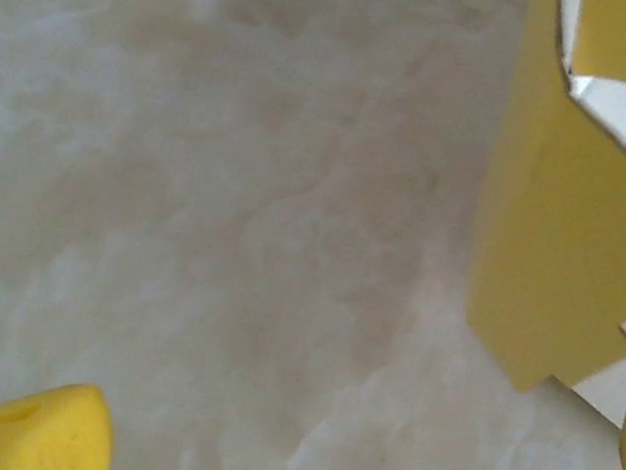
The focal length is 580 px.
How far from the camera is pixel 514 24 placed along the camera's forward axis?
0.835 feet

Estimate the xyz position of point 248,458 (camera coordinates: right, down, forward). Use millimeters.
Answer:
(-22, 77, 207)

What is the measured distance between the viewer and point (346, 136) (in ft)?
0.79

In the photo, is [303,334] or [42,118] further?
[42,118]

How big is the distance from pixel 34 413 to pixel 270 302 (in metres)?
0.14

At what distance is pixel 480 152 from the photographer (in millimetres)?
237

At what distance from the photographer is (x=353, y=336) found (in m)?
0.22

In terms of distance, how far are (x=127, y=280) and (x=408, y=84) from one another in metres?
0.14

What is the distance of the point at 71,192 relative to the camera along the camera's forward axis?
23.9cm

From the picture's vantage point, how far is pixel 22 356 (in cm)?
22.1

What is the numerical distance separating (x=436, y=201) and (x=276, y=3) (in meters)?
0.12

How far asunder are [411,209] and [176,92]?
11.1 centimetres

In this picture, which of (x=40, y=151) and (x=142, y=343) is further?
(x=40, y=151)

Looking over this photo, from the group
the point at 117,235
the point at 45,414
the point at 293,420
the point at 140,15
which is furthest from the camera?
the point at 140,15

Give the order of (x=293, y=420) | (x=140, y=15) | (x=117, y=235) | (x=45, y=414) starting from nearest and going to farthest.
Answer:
(x=45, y=414)
(x=293, y=420)
(x=117, y=235)
(x=140, y=15)

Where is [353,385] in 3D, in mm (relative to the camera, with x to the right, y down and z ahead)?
(15, 54, 212)

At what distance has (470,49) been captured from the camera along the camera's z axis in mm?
251

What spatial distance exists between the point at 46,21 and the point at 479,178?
0.665 feet

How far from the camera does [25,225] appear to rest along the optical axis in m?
0.24

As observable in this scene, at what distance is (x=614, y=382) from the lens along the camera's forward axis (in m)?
0.21

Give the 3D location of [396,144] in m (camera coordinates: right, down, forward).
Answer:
(0.035, -0.038, 0.239)

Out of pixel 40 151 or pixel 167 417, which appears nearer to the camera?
pixel 167 417

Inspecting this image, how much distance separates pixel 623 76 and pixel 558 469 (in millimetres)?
154
